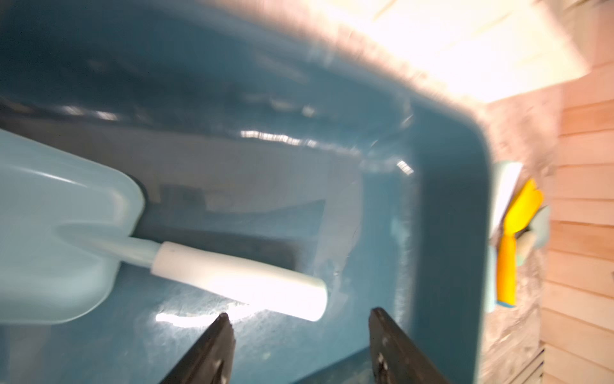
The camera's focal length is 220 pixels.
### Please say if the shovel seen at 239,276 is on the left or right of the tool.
From what I can see, left.

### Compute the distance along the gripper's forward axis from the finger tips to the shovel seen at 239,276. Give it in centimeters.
Estimated 3 centimeters.

